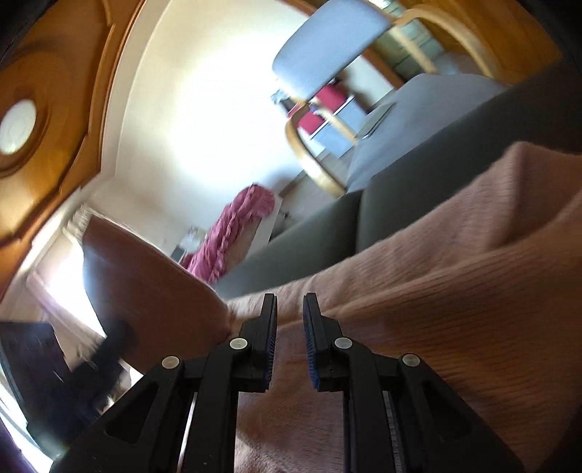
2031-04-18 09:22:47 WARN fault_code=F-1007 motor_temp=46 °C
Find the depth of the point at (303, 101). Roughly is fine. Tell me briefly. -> About 70cm from the camera.
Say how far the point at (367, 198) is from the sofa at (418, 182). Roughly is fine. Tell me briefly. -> Looks like 7cm.
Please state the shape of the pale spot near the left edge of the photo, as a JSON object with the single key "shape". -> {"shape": "round"}
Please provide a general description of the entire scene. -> The photo shows an indoor room from a strongly tilted viewpoint, with brown fabric lying over a dark padded surface in the foreground. Two black gripper fingers extend upward from the bottom edge. A chair with curved wooden arms, a pink cloth and a pale wall appear in the blurred background.
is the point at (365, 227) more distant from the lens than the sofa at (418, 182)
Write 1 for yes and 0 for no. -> 1
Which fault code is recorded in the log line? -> F-1007
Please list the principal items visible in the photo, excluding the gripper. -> Brown fabric, dark padded seating, a chair, pink cloth
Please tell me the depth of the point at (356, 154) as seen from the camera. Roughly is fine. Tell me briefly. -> Roughly 54cm from the viewpoint.
